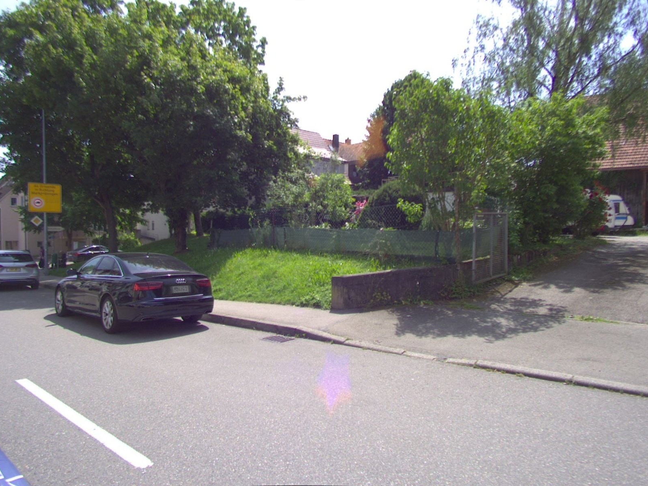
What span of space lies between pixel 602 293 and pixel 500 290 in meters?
1.81

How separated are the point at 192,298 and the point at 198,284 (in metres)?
0.28

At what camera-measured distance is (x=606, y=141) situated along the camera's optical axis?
35.3 feet

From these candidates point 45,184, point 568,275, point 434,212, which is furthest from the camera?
point 45,184

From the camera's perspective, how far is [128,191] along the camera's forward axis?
28.5m

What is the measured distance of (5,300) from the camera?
12.8 metres

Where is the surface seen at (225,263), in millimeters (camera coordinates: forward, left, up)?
(13699, 3389, -697)

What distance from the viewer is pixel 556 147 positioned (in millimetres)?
10518

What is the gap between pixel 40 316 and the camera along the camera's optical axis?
9.56 metres

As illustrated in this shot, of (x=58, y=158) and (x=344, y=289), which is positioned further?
(x=58, y=158)

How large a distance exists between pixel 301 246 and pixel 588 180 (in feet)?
27.5

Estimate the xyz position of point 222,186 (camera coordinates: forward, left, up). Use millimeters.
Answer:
(15960, 4047, 2179)

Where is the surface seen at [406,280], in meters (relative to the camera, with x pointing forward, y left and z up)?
(8.36, -1.67, -0.75)

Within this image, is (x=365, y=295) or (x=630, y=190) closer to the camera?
(x=365, y=295)

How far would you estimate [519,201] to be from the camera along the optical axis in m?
12.1

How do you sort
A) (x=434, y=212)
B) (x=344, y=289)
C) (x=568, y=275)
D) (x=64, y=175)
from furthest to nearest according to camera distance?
(x=64, y=175) → (x=568, y=275) → (x=434, y=212) → (x=344, y=289)

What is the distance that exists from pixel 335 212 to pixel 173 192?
893 cm

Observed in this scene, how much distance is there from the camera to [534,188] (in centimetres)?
1168

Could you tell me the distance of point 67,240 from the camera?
154 ft

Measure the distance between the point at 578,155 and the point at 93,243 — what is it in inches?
2083

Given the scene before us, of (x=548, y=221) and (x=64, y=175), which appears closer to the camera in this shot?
(x=548, y=221)

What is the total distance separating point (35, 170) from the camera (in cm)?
2302

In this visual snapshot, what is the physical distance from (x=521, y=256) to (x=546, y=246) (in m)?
2.96
